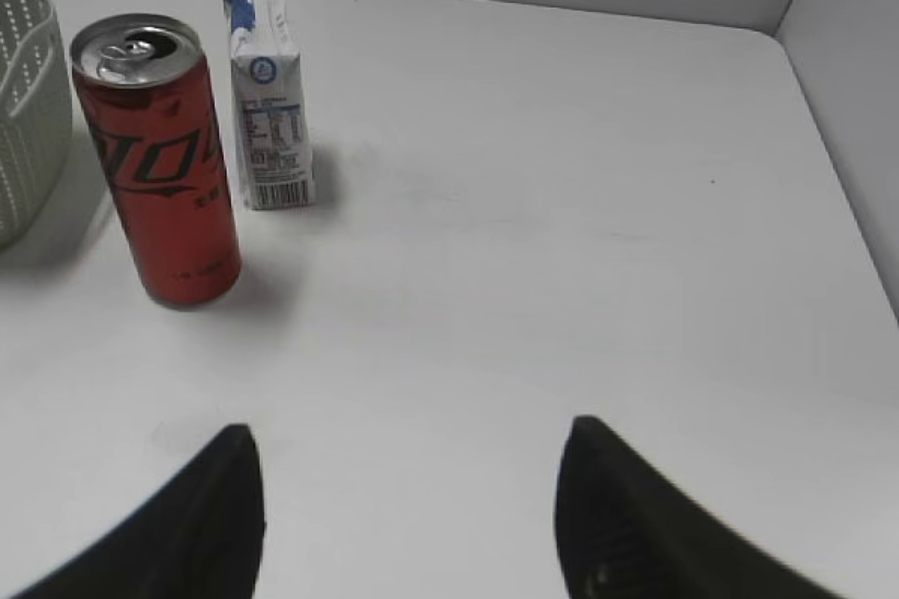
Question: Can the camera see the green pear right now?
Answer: no

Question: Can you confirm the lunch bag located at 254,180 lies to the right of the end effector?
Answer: not in the image

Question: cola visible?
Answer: yes

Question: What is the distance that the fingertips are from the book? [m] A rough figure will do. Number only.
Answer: not in this picture

